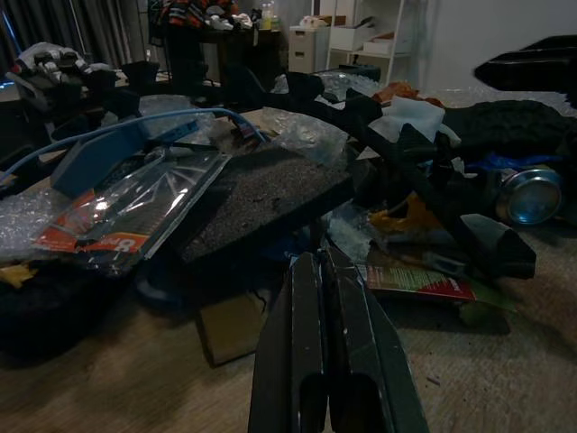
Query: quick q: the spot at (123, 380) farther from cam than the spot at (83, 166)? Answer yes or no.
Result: No.
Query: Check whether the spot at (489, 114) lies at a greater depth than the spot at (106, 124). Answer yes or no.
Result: Yes.
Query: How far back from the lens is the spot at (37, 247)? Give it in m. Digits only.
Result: 0.238
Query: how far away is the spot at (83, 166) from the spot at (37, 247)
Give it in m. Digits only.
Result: 0.094
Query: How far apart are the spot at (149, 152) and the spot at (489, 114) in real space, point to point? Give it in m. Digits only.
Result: 0.358
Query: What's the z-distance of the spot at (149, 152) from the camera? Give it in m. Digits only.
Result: 0.304
